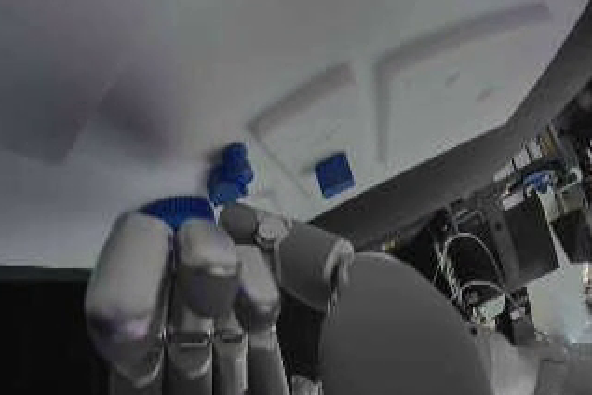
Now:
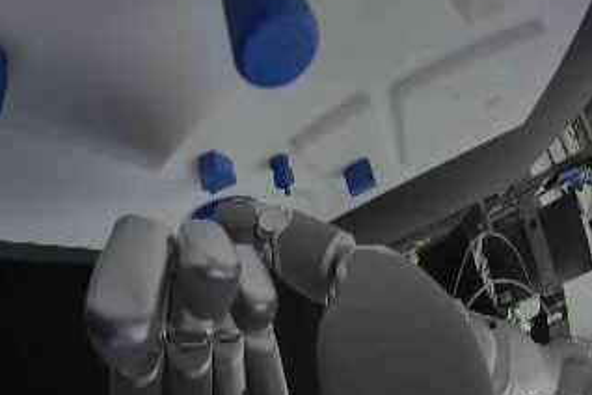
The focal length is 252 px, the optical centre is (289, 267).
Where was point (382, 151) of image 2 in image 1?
[361, 145]
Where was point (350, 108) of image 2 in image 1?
[328, 85]
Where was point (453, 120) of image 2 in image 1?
[441, 112]
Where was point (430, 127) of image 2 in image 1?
[416, 119]
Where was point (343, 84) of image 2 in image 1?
[320, 52]
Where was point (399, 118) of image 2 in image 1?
[384, 103]
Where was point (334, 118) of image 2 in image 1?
[306, 97]
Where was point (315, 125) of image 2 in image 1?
[282, 106]
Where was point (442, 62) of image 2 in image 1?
[438, 37]
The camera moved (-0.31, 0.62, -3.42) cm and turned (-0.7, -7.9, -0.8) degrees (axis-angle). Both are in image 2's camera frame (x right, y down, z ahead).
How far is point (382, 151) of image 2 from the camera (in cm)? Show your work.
Match in image 1: (361, 145)
Lens distortion: too large to triangulate
Estimated depth ≈ 18.9 cm
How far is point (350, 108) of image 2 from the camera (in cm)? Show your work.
Match in image 1: (328, 85)
Lens distortion: too large to triangulate
Estimated depth ≈ 13.5 cm
